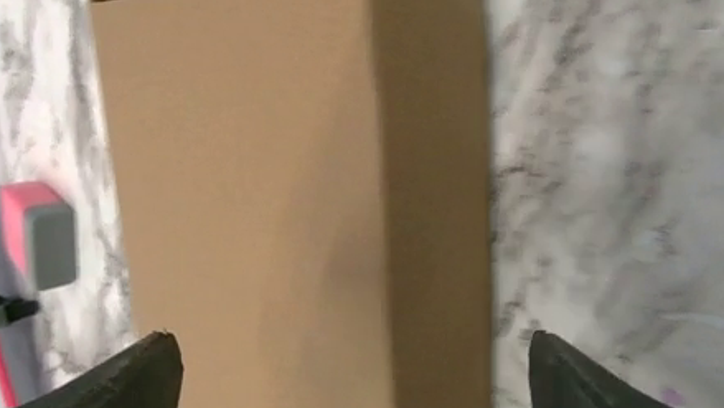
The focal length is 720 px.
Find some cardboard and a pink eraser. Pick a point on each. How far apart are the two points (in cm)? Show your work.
Cardboard: at (296, 50), depth ≈ 15.4 cm
Pink eraser: at (38, 215), depth ≈ 34.1 cm
Difference in the image plane ≈ 15.0 cm
Depth difference = 34.1 - 15.4 = 18.7 cm
Total distance = sqrt(difference in the image plane^2 + depth difference^2) = sqrt(15.0^2 + 18.7^2) = 24.0 cm
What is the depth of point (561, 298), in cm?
16.1
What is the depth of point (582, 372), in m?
0.12
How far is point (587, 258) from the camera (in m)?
0.15
